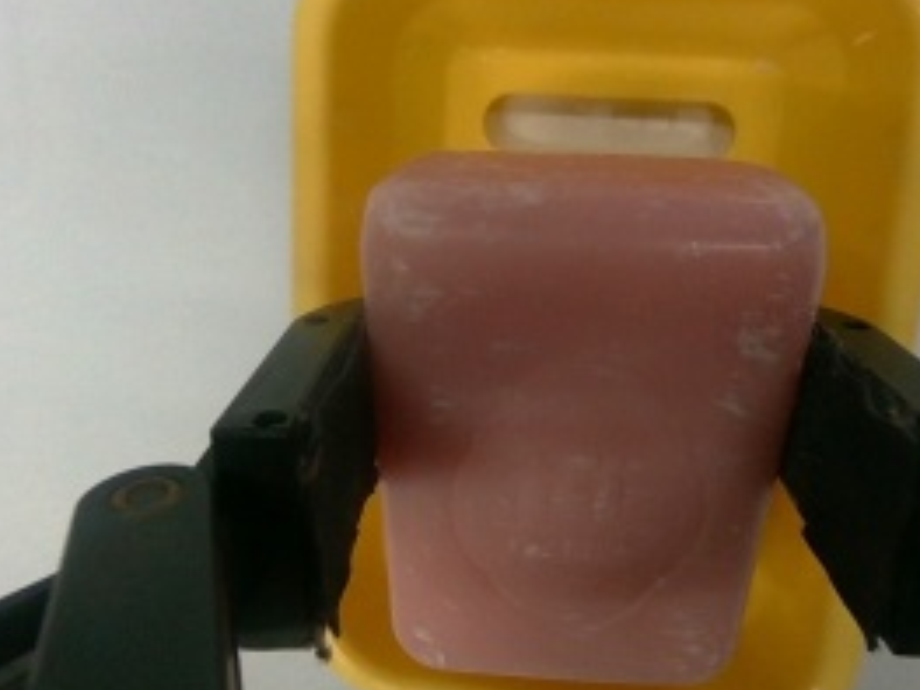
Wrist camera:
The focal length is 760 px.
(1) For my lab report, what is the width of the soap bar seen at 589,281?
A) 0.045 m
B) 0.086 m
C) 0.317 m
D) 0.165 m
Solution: A
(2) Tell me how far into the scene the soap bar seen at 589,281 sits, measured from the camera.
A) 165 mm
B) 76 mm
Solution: B
